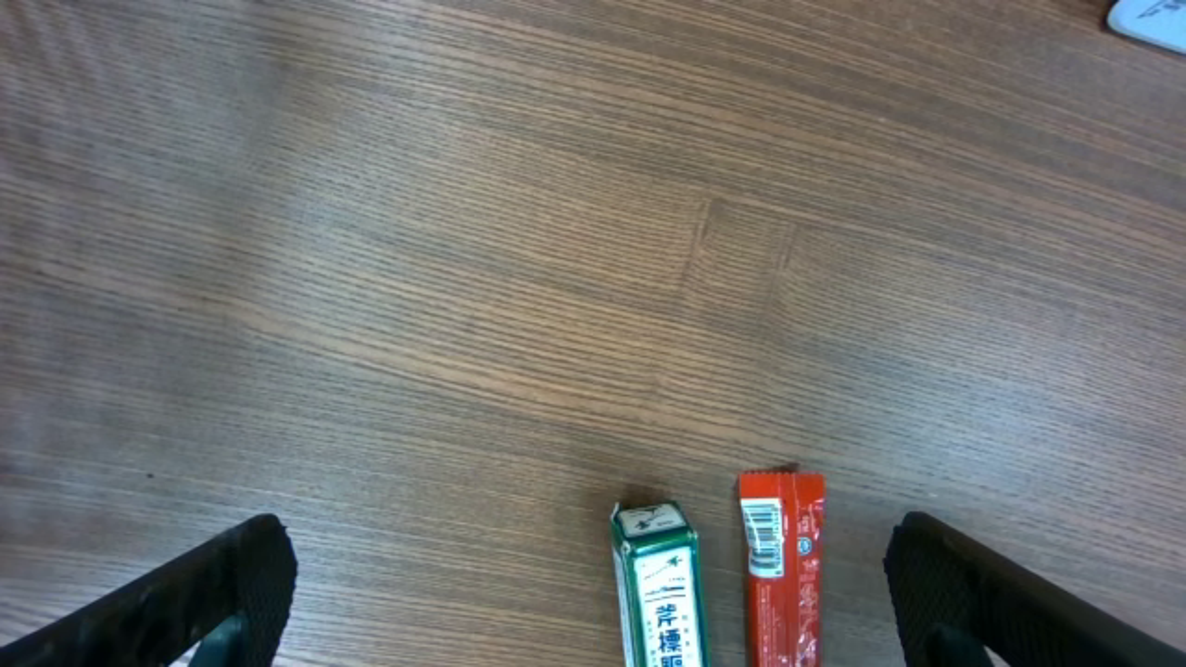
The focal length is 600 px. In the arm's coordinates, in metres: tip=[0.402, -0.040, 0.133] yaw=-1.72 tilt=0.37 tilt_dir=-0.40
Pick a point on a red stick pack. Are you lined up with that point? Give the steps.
Red stick pack: pixel (781, 497)
Where the gripper would land: (555, 384)
Gap right in the image ≈ 0.093 m
Gap up in the image ≈ -0.046 m
Image right, in the arm's axes = (cos(yaw), sin(yaw)) = (cos(-1.72), sin(-1.72)) = (-0.149, -0.989)
Image up, in the arm's axes = (-sin(yaw), cos(yaw)) = (0.989, -0.149)
Move = gap right × image right + gap up × image up = 0.093 × (-0.149, -0.989) + (-0.046) × (0.989, -0.149) = (-0.059, -0.085) m
New position = tip + move = (0.402, -0.040) + (-0.059, -0.085) = (0.343, -0.125) m
Distance to move = √((-0.059)² + (-0.085)²) = 0.103 m
Lined up (within 0.02 m)? 0.103 ≥ 0.02, so no
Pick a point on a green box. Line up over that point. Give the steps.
Green box: pixel (656, 543)
Where the gripper would land: (555, 384)
Gap right in the image ≈ 0.036 m
Gap up in the image ≈ -0.054 m
Image right, in the arm's axes = (cos(yaw), sin(yaw)) = (cos(-1.72), sin(-1.72)) = (-0.149, -0.989)
Image up, in the arm's axes = (-sin(yaw), cos(yaw)) = (0.989, -0.149)
Move = gap right × image right + gap up × image up = 0.036 × (-0.149, -0.989) + (-0.054) × (0.989, -0.149) = (-0.059, -0.028) m
New position = tip + move = (0.402, -0.040) + (-0.059, -0.028) = (0.343, -0.068) m
Distance to move = √((-0.059)² + (-0.028)²) = 0.065 m
Already lined up (within 0.02 m)? 0.065 ≥ 0.02, so no
